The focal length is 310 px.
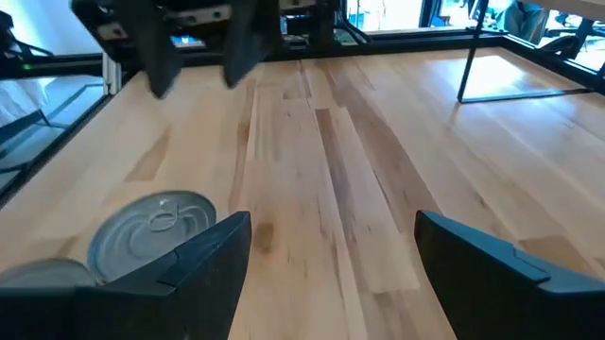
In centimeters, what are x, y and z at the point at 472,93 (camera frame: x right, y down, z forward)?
(24.2, -11.5, 45.3)

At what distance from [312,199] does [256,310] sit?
0.366ft

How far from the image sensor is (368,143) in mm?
354

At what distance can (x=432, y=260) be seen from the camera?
94 millimetres

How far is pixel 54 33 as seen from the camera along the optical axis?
2.166 metres

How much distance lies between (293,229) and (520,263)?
199 mm

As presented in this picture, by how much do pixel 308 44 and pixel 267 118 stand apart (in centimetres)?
26.5

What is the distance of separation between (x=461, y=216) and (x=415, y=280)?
3.20 inches

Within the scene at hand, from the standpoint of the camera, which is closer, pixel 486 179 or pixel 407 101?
pixel 486 179

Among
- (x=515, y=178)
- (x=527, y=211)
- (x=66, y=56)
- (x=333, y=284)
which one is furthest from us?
(x=66, y=56)

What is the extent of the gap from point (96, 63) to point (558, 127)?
0.746 m

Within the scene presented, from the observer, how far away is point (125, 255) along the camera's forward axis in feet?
0.646

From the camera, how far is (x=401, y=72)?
20.96 inches

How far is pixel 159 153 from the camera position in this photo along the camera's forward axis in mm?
353

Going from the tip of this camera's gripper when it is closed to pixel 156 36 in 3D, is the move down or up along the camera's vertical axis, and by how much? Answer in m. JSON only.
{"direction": "up", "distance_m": 0.111}

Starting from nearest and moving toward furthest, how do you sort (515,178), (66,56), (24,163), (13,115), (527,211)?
(527,211) < (515,178) < (24,163) < (66,56) < (13,115)

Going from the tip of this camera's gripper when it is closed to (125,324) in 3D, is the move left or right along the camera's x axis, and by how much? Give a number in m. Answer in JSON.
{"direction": "left", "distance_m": 0.038}

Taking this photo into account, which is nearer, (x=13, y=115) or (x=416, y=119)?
(x=416, y=119)

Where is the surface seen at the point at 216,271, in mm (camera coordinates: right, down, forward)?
(-23, 25, 75)

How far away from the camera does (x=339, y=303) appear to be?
20.2 cm

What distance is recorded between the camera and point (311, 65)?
57.7 centimetres

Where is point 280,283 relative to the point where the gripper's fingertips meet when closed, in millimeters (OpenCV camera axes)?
(-31, 61, 106)

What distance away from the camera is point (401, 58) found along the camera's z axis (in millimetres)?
593

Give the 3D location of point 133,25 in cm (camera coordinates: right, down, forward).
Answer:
(-12.1, -10.0, 20.9)

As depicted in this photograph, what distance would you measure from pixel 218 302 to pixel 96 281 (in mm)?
153

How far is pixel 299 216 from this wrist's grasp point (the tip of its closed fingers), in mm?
160
